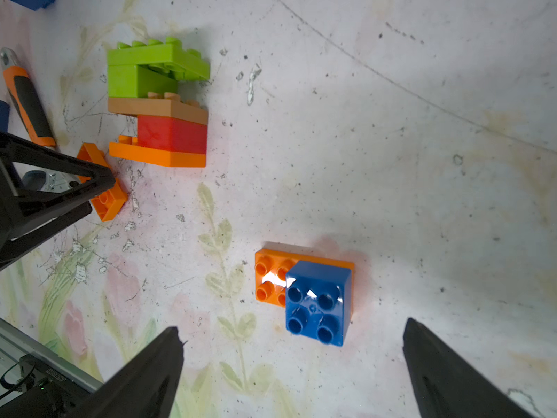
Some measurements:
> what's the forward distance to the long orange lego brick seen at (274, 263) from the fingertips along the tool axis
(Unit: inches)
2.2 inches.
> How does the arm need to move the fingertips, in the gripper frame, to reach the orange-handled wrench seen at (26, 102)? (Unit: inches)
Left: 11.4 inches, up: 2.6 inches and forward: 8.2 inches.
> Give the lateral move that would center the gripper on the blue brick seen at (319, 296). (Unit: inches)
Right: 0.5 inches.
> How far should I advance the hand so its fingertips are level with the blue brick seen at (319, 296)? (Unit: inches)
0.8 inches.
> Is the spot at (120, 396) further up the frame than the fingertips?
No.
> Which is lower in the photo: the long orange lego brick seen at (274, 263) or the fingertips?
The fingertips.
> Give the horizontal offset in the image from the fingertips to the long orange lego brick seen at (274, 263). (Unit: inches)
Left: 0.5 inches.
